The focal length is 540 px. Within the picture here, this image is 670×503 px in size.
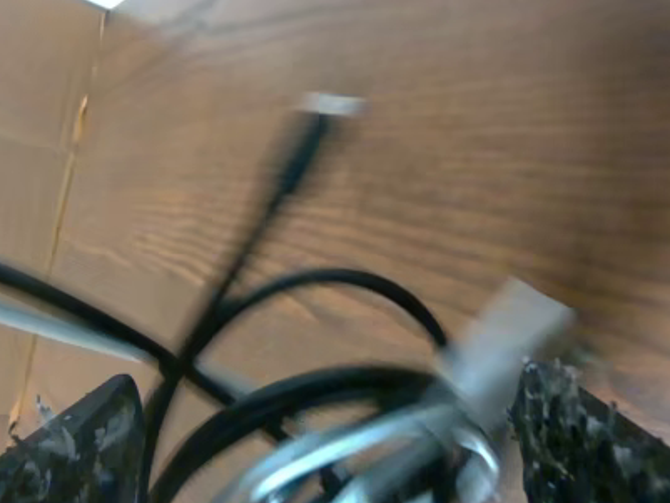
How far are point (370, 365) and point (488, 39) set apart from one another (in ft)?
0.574

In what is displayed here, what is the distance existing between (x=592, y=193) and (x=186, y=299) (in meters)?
0.328

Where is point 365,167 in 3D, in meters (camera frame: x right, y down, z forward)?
(0.017, -0.049, 0.315)

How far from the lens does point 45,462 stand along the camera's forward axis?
0.069m

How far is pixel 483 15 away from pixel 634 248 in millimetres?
139

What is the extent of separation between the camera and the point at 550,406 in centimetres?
8.4

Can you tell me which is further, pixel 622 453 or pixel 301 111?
pixel 301 111

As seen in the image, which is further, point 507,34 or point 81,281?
point 81,281

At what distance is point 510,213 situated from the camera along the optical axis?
0.242 m

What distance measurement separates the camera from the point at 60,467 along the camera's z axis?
0.230 ft

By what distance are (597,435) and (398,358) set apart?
0.672ft

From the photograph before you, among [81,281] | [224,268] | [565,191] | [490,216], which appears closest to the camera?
[565,191]

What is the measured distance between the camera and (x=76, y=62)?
0.754 metres

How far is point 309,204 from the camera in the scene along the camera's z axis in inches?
13.69

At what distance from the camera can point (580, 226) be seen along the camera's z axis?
0.218m

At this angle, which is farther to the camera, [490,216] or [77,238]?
[77,238]

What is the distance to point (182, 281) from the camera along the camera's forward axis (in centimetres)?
45.8

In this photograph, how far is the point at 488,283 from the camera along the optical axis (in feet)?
0.802

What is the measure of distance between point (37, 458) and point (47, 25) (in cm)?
82.1

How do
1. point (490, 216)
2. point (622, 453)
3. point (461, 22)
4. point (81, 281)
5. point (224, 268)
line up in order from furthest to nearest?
point (81, 281), point (224, 268), point (461, 22), point (490, 216), point (622, 453)

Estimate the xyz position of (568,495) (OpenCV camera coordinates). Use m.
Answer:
(0.028, 0.029, 0.066)

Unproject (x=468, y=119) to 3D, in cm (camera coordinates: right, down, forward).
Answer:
(6.5, -6.5, 26.7)
